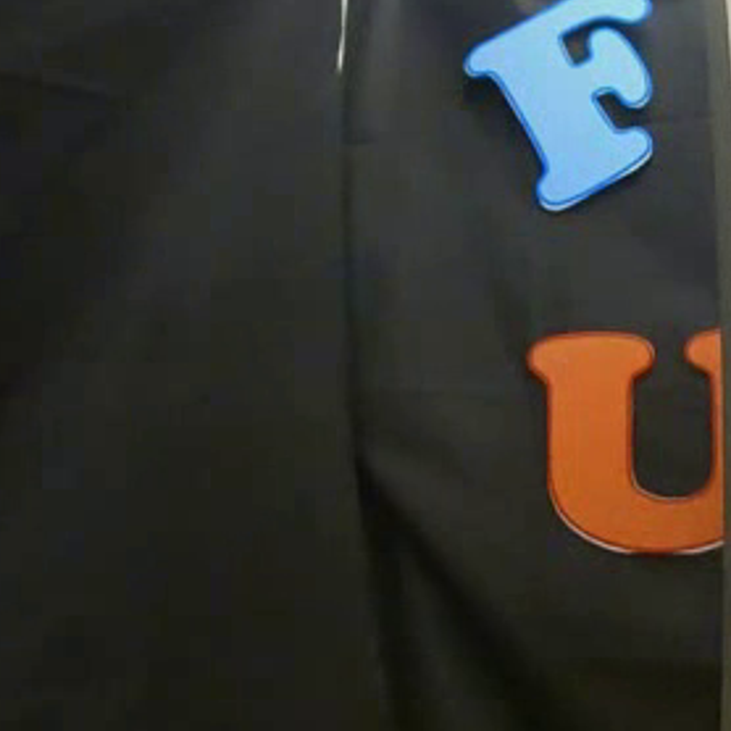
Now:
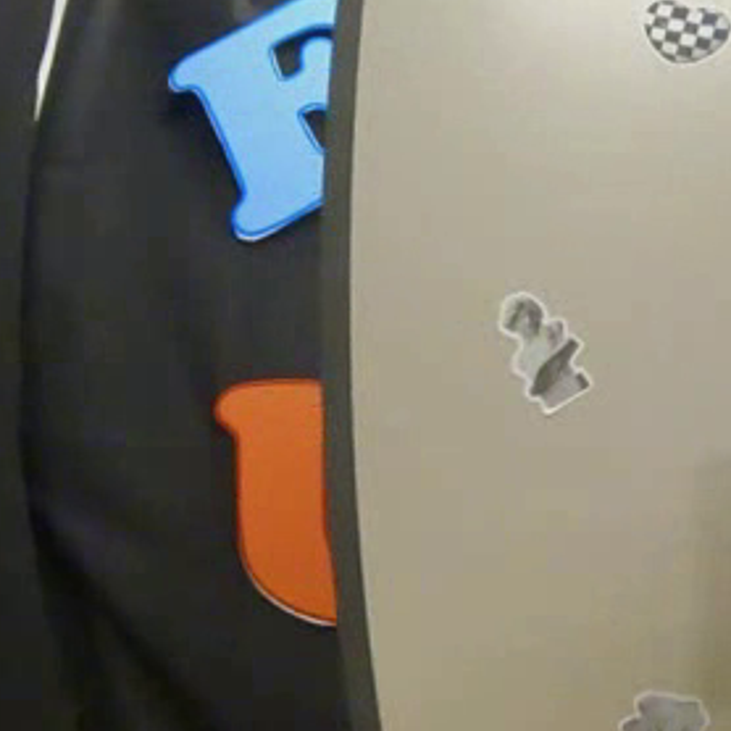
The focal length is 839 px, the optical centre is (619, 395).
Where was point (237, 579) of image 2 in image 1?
[545, 512]
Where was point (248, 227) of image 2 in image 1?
[552, 198]
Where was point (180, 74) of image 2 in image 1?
[474, 61]
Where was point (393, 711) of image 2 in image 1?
out of view
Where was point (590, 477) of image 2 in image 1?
out of view
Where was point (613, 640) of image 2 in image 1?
out of view
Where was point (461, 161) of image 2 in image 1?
out of view
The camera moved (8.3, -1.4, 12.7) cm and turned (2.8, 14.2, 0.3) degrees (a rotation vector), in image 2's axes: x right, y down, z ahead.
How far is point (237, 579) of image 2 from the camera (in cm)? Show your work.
In image 1: (545, 512)
Lens distortion: too large to triangulate
Estimated depth ≈ 85.2 cm
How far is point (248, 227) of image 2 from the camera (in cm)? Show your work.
In image 1: (552, 198)
Lens distortion: too large to triangulate
Estimated depth ≈ 86.5 cm
